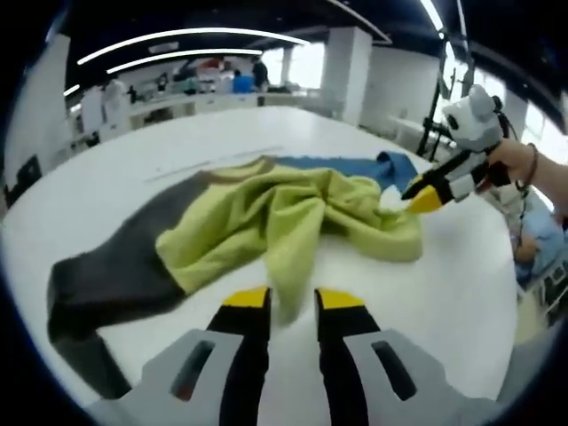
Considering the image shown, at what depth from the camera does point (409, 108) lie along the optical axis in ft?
10.325

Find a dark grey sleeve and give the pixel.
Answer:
[98,275]

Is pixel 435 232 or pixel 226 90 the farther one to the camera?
pixel 226 90

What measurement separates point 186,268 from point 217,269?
29mm

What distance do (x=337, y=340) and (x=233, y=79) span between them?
2.710m

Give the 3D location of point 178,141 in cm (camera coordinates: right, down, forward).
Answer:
(-29.9, -18.5, 41.6)

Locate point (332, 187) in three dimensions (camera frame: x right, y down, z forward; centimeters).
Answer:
(4.5, -2.5, 20.2)

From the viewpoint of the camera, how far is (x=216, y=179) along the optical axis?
25.9cm

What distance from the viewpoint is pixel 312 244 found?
0.139 meters

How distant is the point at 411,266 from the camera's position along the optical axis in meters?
0.170

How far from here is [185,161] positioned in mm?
319

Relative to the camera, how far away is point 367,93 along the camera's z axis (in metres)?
3.757

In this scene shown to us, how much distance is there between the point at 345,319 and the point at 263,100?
3.735 m

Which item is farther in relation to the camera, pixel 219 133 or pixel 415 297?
pixel 219 133

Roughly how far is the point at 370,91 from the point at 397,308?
5003mm

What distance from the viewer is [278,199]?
0.178m

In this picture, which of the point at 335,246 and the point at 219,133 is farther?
the point at 219,133

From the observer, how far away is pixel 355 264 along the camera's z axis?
0.556 ft
